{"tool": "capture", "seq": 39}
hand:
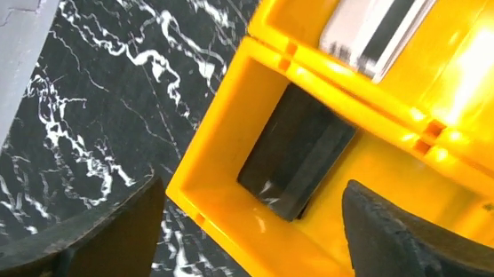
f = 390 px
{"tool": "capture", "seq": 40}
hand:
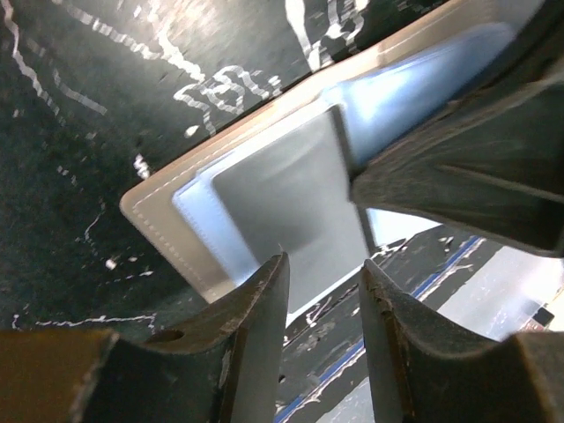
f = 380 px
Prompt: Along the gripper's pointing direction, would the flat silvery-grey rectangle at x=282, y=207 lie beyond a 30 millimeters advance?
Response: no

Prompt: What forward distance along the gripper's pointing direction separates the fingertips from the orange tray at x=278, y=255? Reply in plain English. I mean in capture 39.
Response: Something like 19 millimeters.

